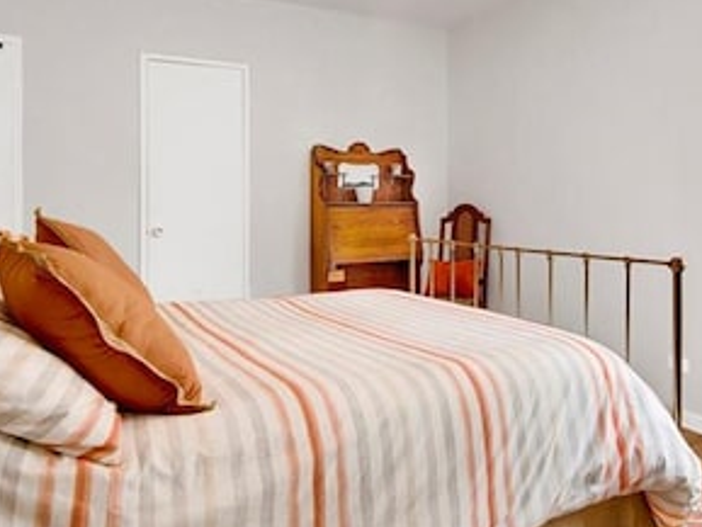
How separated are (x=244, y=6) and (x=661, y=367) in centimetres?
338

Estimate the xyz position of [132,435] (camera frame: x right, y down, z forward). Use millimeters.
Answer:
(-381, 303, 1303)

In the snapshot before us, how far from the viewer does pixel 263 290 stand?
455 cm

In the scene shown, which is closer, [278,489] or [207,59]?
[278,489]

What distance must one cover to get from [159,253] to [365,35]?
2.06m

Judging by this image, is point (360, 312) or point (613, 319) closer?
point (360, 312)

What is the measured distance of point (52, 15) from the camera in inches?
153

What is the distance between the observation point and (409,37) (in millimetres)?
4769

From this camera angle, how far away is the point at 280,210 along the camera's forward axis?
14.9ft

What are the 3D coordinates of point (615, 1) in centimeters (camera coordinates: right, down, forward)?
(148, -147, 332)

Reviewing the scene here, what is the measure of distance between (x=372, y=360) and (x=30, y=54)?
3.22m

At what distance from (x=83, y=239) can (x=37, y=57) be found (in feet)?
7.85

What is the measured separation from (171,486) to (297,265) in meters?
3.43

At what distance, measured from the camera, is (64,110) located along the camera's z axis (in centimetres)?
397

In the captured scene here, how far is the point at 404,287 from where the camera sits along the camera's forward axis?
15.8 feet

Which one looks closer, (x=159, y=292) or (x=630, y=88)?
(x=630, y=88)

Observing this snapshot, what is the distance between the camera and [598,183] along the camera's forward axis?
356cm

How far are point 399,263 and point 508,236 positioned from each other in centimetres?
82

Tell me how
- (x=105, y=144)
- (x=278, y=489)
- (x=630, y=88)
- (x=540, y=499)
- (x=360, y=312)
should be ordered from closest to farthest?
(x=278, y=489)
(x=540, y=499)
(x=360, y=312)
(x=630, y=88)
(x=105, y=144)

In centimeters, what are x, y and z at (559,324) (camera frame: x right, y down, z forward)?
(135, 38, 405)

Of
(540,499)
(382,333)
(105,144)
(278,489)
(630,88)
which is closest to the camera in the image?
(278,489)

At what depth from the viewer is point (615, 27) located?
3336 mm

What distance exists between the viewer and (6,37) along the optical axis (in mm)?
3813
